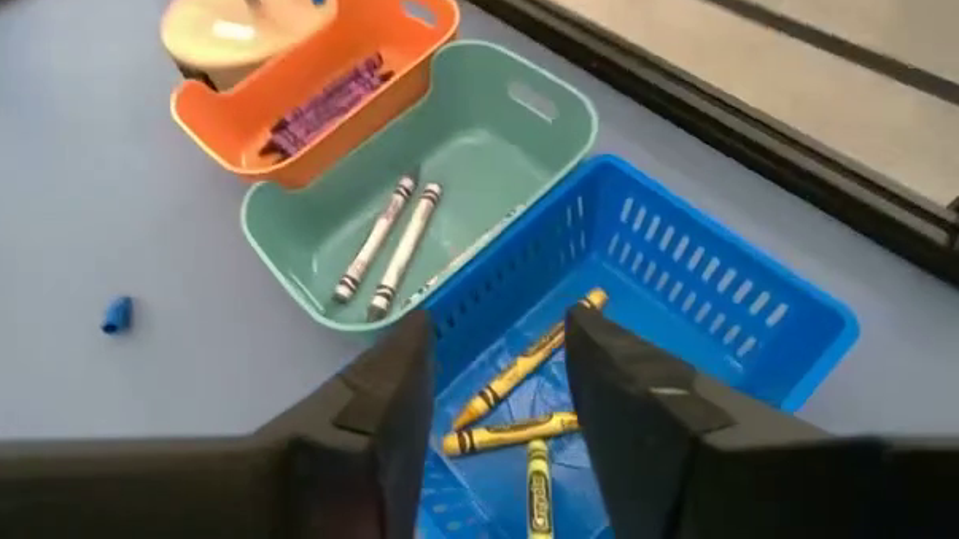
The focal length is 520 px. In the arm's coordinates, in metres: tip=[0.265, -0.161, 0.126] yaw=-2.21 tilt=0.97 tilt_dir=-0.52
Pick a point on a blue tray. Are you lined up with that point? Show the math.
Blue tray: at (490, 473)
Where the gripper would land, going straight down: (522, 463)
Error right in the picture ≈ -0.014 m
Error up in the picture ≈ -0.002 m
Picture right, in the arm's axes = (cos(yaw), sin(yaw)) = (cos(-2.21), sin(-2.21)) = (-0.597, -0.803)
Picture up, in the arm's axes = (-sin(yaw), cos(yaw)) = (0.803, -0.597)
Move = error right × picture right + error up × picture up = -0.014 × (-0.597, -0.803) + (-0.002) × (0.803, -0.597) = (0.007, 0.012) m
Goal = tip + move = (0.265, -0.161) + (0.007, 0.012) = (0.272, -0.149) m
Distance to move = √(0.007² + 0.012²) = 0.014 m
Lined up (within 0.02 m)? 0.014 < 0.02, so yes
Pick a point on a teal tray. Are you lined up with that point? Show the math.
Teal tray: at (395, 239)
Where the gripper would land, going straight down: (522, 463)
Error right in the picture ≈ -0.060 m
Error up in the picture ≈ 0.116 m
Picture right, in the arm's axes = (cos(yaw), sin(yaw)) = (cos(-2.21), sin(-2.21)) = (-0.597, -0.803)
Picture up, in the arm's axes = (-sin(yaw), cos(yaw)) = (0.803, -0.597)
Move = error right × picture right + error up × picture up = -0.060 × (-0.597, -0.803) + 0.116 × (0.803, -0.597) = (0.129, -0.021) m
Goal = tip + move = (0.265, -0.161) + (0.129, -0.021) = (0.394, -0.182) m
Distance to move = √(0.129² + (-0.021)²) = 0.131 m
Lined up (within 0.02 m)? 0.131 ≥ 0.02, so no
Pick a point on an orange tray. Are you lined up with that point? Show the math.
Orange tray: at (323, 102)
Where the gripper would land, going straight down: (522, 463)
Error right in the picture ≈ -0.112 m
Error up in the picture ≈ 0.223 m
Picture right, in the arm's axes = (cos(yaw), sin(yaw)) = (cos(-2.21), sin(-2.21)) = (-0.597, -0.803)
Picture up, in the arm's axes = (-sin(yaw), cos(yaw)) = (0.803, -0.597)
Move = error right × picture right + error up × picture up = -0.112 × (-0.597, -0.803) + 0.223 × (0.803, -0.597) = (0.246, -0.043) m
Goal = tip + move = (0.265, -0.161) + (0.246, -0.043) = (0.511, -0.204) m
Distance to move = √(0.246² + (-0.043)²) = 0.250 m
Lined up (within 0.02 m)? 0.250 ≥ 0.02, so no
